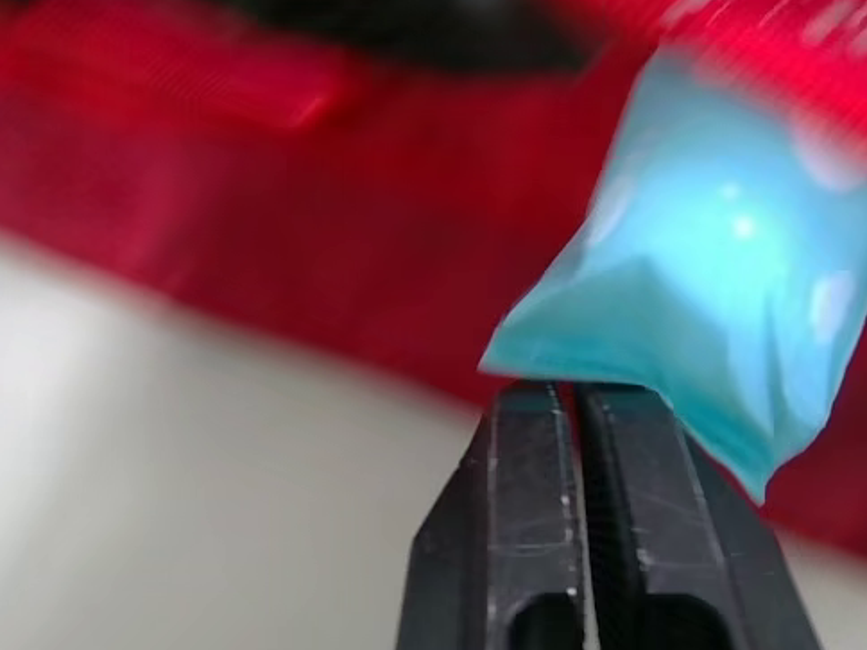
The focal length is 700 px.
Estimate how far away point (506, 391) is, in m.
0.08
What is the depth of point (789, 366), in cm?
8.9
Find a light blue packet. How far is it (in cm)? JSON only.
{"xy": [721, 267], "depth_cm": 8.7}
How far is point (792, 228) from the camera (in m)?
0.09
